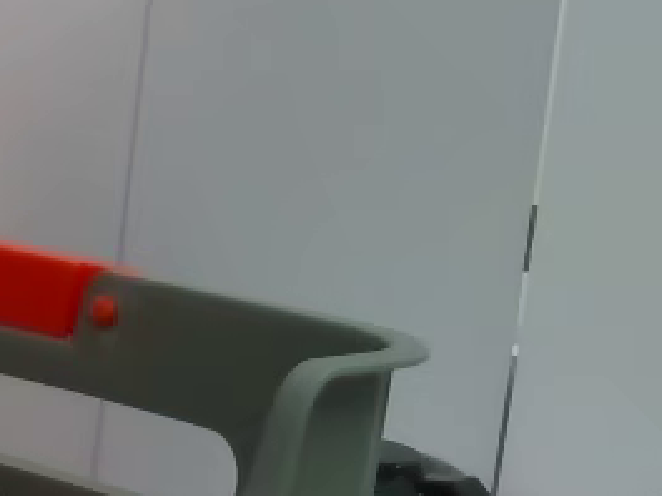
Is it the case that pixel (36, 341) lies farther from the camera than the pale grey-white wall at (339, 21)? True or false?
False.
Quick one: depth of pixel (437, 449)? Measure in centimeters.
~94.1 centimeters.
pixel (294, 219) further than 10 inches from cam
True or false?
True.
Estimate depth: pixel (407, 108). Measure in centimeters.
~83.5 centimeters.
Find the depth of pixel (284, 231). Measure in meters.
~0.758 meters.
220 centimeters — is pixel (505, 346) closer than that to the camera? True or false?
True.
